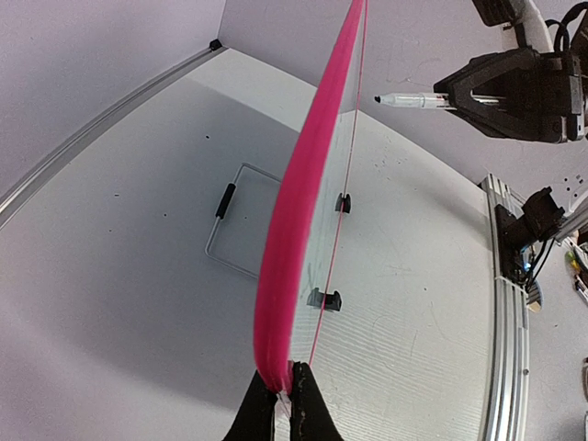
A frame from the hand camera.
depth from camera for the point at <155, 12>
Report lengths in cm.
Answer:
43.7 centimetres
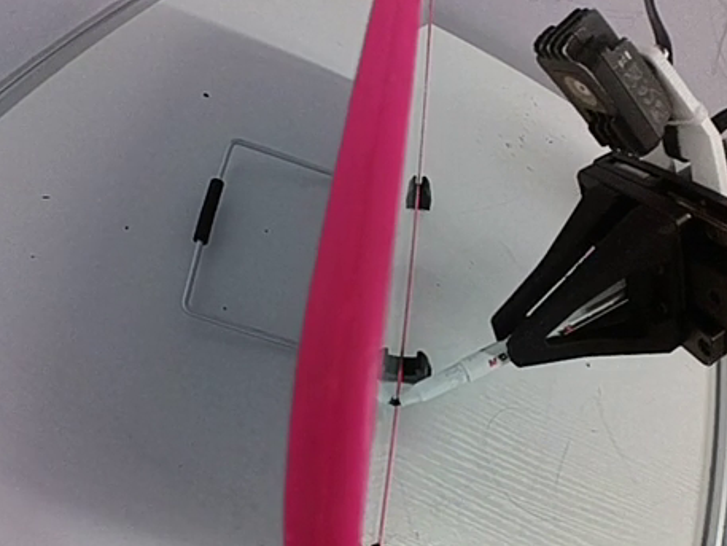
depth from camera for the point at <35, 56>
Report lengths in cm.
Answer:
43.0 centimetres
